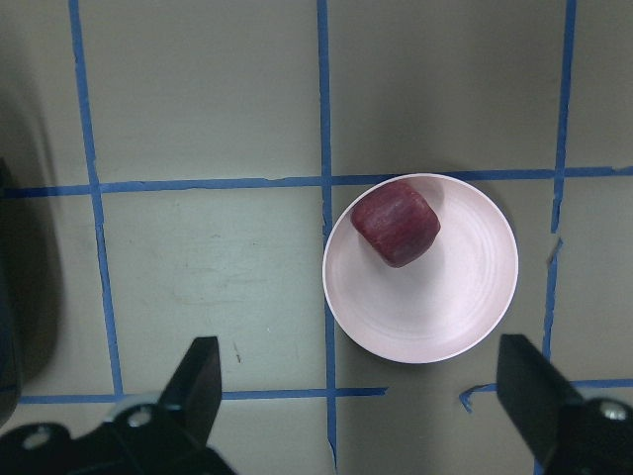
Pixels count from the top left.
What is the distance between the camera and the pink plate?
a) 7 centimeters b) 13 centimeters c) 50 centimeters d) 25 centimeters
c

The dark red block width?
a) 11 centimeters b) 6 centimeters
b

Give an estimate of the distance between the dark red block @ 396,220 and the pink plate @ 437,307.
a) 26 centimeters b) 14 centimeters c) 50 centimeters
b

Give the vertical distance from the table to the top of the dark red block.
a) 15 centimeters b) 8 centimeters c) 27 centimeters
b

